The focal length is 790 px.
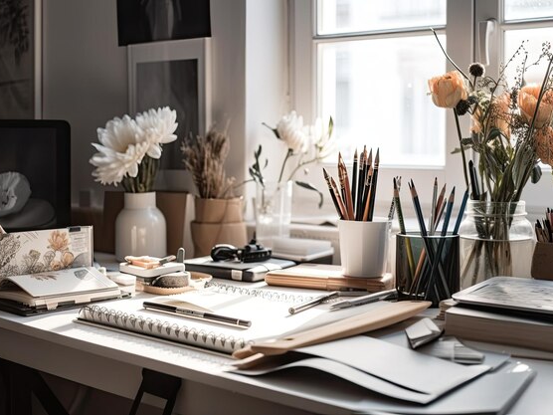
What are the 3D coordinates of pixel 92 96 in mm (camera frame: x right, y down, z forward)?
(-559, -339, 2421)

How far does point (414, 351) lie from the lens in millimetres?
1093

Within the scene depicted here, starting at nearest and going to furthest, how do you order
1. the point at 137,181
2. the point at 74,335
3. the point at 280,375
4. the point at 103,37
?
1. the point at 280,375
2. the point at 74,335
3. the point at 137,181
4. the point at 103,37

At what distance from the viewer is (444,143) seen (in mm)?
2015

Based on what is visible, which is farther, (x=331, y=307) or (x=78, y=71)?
(x=78, y=71)

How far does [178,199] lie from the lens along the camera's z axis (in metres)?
2.09

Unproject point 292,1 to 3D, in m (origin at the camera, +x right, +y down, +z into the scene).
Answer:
(0.05, -0.57, 2.20)

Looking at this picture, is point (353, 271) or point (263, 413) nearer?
point (263, 413)

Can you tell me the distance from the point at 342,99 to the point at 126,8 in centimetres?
68

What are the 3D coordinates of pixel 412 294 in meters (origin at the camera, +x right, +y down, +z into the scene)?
(0.25, 0.16, 1.45)

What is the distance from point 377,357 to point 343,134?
120 centimetres

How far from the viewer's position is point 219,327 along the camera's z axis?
1.26 metres

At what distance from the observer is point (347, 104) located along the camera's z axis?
2.17 metres

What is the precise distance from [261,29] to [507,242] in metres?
1.00

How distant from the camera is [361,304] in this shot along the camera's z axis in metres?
1.39

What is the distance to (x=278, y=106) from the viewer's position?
2223mm

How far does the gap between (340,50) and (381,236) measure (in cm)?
79

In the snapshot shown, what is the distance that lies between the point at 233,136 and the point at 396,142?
436 millimetres

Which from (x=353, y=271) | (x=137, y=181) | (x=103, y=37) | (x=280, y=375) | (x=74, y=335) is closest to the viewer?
(x=280, y=375)

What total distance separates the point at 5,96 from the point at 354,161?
1439mm

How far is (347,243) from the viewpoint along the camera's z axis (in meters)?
1.56

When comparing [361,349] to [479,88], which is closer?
[361,349]

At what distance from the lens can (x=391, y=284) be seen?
1565 millimetres
